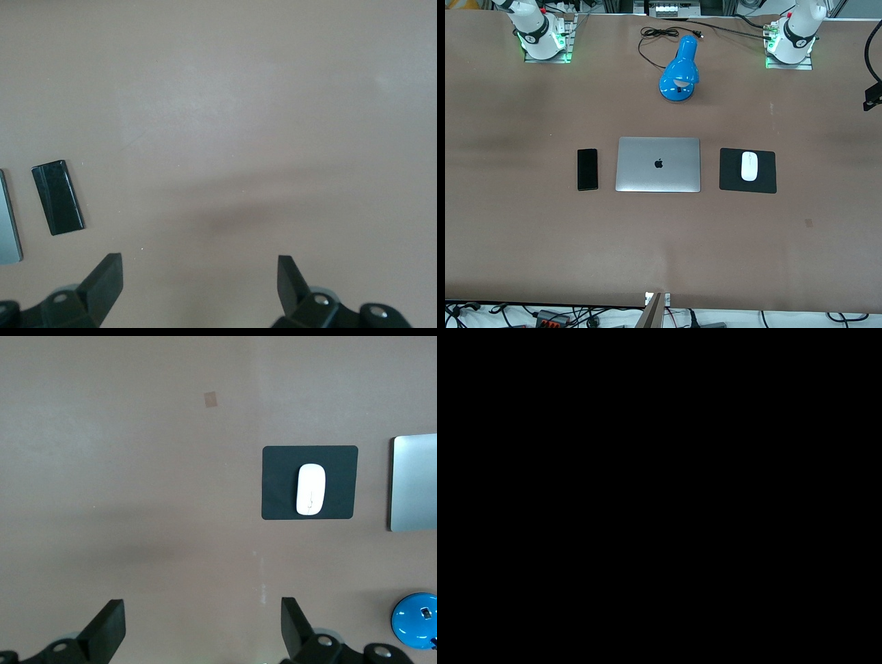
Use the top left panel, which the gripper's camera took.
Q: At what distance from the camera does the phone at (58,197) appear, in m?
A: ~0.571 metres
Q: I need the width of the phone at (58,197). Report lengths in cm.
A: ~7.7 centimetres
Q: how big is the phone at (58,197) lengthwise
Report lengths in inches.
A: ~6.2 inches
